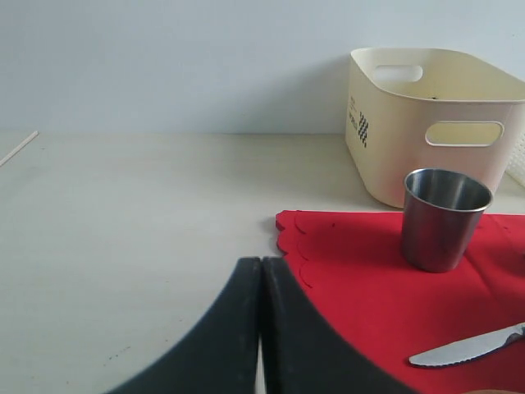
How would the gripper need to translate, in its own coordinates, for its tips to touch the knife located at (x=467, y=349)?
156 millimeters right, 159 millimeters down and 145 millimeters forward.
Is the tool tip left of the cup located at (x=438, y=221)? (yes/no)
Yes.
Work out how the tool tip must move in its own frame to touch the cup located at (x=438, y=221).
156 millimeters right, 90 millimeters down and 225 millimeters forward.
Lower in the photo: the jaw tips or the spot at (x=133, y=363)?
The spot at (x=133, y=363).
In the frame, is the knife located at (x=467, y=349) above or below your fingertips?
Below.
